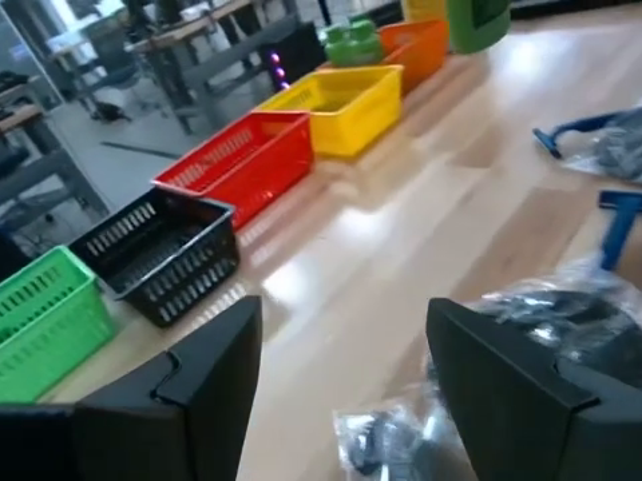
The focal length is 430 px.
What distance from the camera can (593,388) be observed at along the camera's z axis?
0.063 m

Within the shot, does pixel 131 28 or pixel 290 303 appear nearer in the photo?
pixel 290 303

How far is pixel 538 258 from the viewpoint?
27.2cm

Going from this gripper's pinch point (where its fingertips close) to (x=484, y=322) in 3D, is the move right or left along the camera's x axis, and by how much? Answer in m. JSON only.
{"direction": "right", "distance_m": 0.027}

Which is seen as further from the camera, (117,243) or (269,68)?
(269,68)

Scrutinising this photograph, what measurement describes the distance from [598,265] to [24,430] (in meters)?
0.269

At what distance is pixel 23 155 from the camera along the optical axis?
301.6 centimetres

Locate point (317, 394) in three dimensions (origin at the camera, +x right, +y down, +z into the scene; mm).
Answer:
(-2, 87, 244)

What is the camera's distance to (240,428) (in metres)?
0.085

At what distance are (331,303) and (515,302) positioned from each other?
0.398ft

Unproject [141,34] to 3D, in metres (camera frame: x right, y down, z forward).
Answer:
(-1.508, -1.729, 3.558)

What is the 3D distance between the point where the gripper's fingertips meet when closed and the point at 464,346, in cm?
3.4

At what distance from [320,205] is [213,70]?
11.516 ft

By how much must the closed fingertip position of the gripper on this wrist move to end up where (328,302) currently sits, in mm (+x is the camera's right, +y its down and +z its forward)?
(-1, 23, 192)

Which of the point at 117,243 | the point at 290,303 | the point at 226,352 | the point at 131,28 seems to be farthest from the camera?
the point at 131,28

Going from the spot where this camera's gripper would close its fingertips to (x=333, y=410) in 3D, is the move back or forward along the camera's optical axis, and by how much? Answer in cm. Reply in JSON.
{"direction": "forward", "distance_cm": 12.3}

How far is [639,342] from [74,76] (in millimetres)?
5250

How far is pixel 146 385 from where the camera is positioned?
0.061m

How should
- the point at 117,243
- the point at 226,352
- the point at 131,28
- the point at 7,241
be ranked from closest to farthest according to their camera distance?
1. the point at 226,352
2. the point at 117,243
3. the point at 7,241
4. the point at 131,28

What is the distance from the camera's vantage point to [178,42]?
334.0 centimetres

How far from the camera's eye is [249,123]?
1.695ft

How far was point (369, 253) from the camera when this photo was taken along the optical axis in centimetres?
33.0

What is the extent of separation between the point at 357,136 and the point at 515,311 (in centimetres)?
29.1

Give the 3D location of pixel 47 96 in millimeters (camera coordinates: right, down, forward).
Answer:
(-2845, -1495, 4363)

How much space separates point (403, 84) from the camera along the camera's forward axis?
546 mm

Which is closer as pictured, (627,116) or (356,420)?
(356,420)

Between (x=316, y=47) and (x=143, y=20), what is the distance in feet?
4.754
